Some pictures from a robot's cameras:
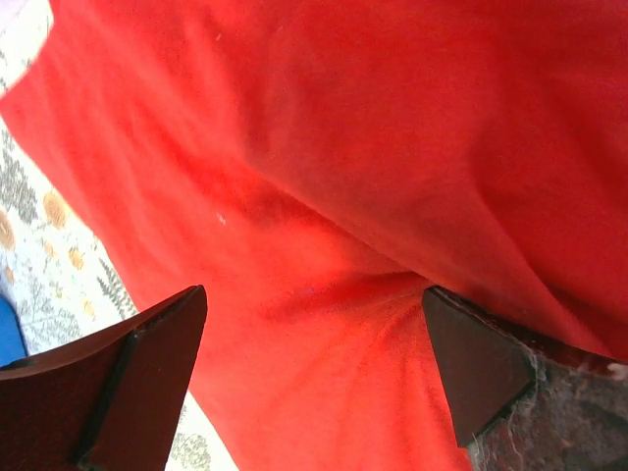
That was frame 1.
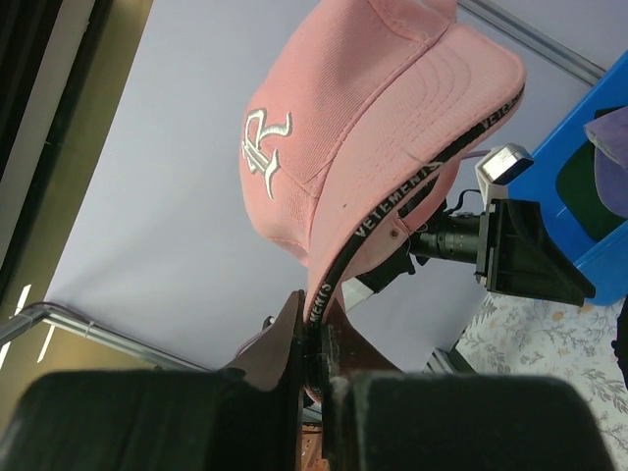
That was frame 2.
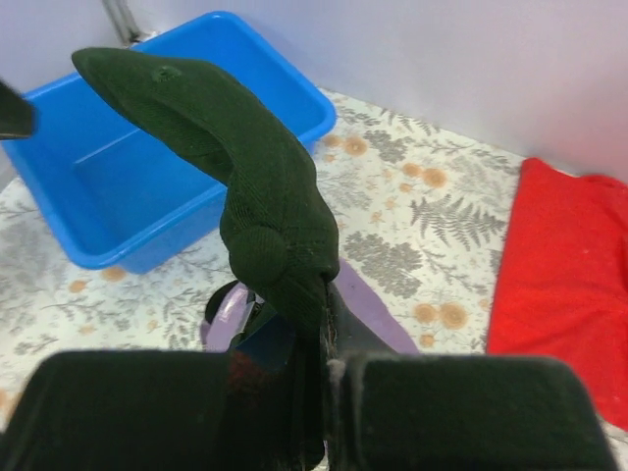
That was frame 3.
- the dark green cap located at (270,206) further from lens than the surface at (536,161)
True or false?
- false
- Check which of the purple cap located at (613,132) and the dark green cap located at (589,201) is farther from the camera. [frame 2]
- the dark green cap
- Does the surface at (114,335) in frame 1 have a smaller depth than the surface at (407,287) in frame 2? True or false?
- true
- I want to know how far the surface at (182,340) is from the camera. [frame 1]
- 0.123 m
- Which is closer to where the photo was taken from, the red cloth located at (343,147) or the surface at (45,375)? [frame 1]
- the surface at (45,375)
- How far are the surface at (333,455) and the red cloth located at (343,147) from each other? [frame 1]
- 0.156 m
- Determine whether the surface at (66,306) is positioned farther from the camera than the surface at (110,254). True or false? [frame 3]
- true
